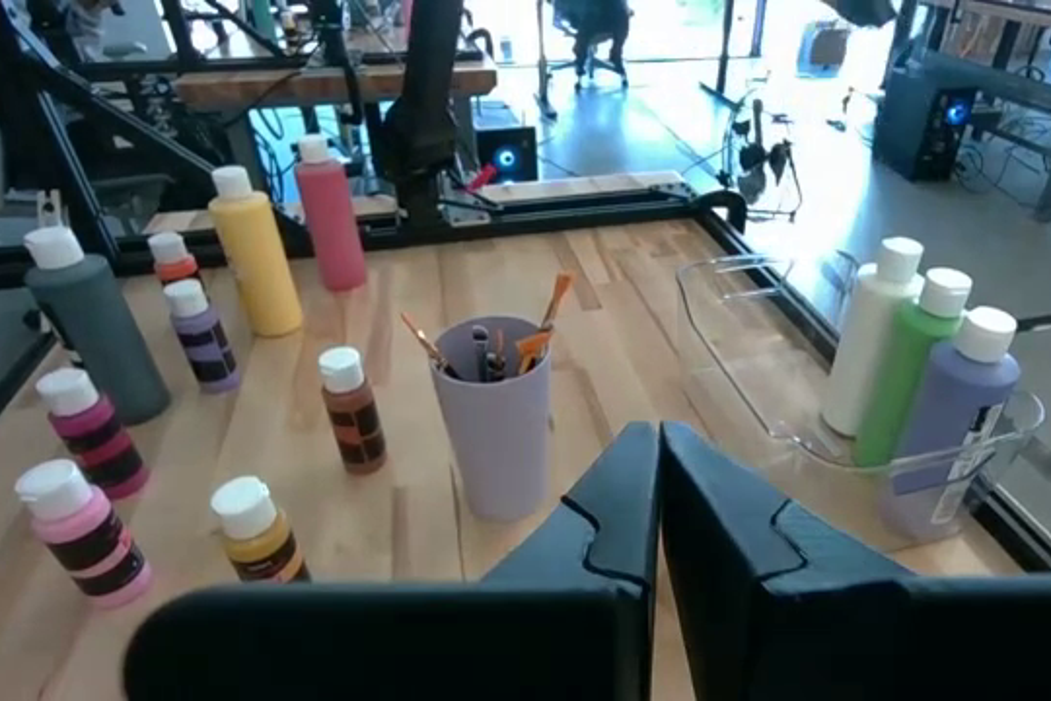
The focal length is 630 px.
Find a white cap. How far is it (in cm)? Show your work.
Pixel: (53, 487)
Opposite edges: (37, 466), (69, 514)
Size in the image = sqrt((69 - 37)**2 + (514 - 466)**2) = 58 px
True size ~ 3.2 cm
Depth = focal length * true size / size in the image = 630 * 3.2 / 58 = 34.8 cm
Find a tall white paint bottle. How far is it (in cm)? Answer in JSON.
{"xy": [888, 281], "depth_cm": 43.7}
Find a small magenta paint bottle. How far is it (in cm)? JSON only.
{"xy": [78, 526], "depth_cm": 34.8}
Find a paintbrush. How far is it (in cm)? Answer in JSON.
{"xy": [438, 361], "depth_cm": 38.9}
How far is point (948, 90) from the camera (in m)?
2.970
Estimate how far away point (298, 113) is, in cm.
172.1
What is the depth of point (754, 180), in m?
2.538
